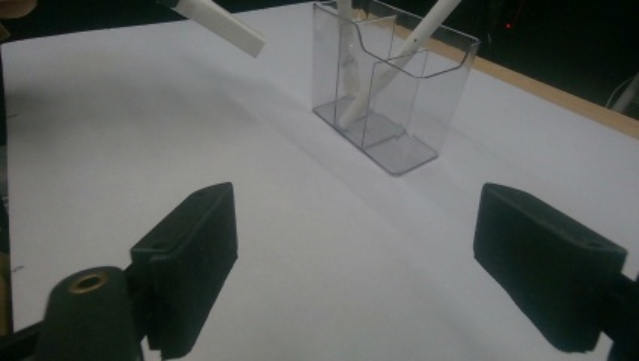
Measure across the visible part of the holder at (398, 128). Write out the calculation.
Real size ≈ 12.7 cm
Edge pixels: (314, 63), (452, 111)
Size in pixels = √((452 − 314)² + (111 − 63)²) = 146 px
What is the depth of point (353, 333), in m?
0.172
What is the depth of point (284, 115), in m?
0.329
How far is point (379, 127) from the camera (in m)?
0.257
